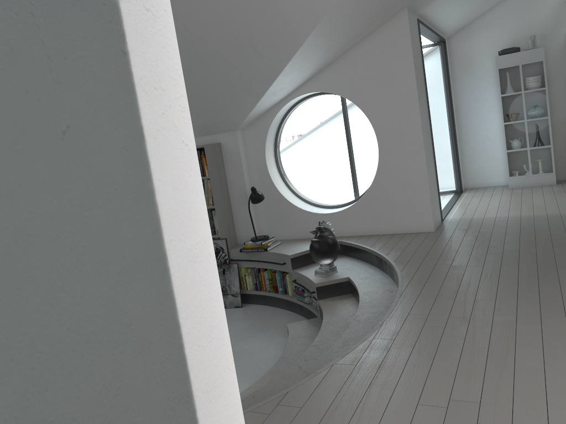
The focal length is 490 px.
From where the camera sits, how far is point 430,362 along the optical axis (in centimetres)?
258

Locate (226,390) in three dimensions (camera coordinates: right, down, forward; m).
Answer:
(-0.13, 0.44, 1.12)

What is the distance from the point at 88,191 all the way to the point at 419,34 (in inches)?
218

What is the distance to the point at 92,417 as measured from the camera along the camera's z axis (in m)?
0.79

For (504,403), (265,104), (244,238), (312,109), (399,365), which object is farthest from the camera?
(312,109)

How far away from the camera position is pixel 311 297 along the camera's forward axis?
520 cm

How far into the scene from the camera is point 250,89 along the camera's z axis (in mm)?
5337

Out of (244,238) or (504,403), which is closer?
(504,403)

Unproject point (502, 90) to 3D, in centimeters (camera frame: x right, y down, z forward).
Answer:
(1226, -598, 2733)

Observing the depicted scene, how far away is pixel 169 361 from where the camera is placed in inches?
37.8

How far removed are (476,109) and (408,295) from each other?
5.20m

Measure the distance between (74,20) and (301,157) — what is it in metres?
25.8

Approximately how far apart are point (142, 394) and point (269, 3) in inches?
150

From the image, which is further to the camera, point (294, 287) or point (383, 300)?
point (294, 287)

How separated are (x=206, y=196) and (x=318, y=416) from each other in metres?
4.20

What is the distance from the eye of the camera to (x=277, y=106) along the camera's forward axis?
19.8 ft

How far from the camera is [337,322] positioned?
4.23 m

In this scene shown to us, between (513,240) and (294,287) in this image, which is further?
(294,287)

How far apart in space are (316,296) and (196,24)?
284 cm

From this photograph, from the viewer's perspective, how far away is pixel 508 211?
19.4 ft

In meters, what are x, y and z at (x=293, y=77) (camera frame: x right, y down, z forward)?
(0.11, -1.32, 5.36)

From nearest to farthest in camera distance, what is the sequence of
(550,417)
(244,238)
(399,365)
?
(550,417), (399,365), (244,238)

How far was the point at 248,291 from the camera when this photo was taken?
6.13 meters
